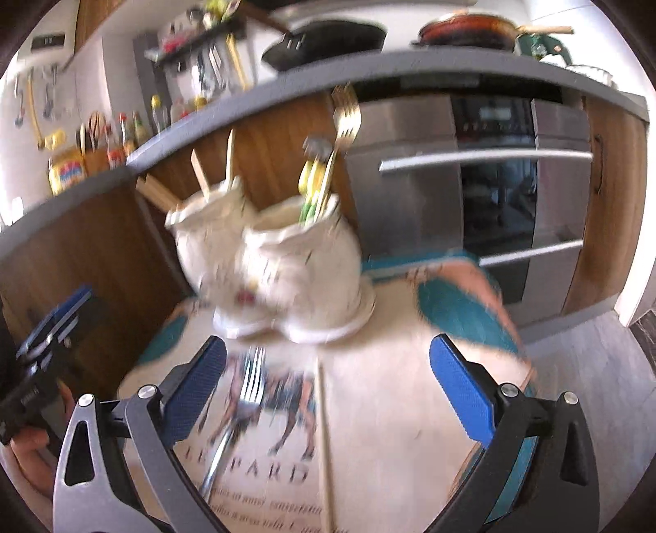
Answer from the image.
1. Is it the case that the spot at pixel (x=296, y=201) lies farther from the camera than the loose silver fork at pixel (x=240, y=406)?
yes
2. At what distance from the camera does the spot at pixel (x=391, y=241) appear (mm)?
481 mm, roughly.
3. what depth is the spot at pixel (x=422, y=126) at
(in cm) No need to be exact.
Roughly 35 cm from the viewpoint.
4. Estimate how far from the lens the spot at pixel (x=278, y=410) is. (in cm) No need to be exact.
Roughly 18 cm.
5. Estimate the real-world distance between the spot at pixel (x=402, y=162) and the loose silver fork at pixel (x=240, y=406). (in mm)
Looks like 386 mm.
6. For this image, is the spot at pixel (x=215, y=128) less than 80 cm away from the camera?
yes
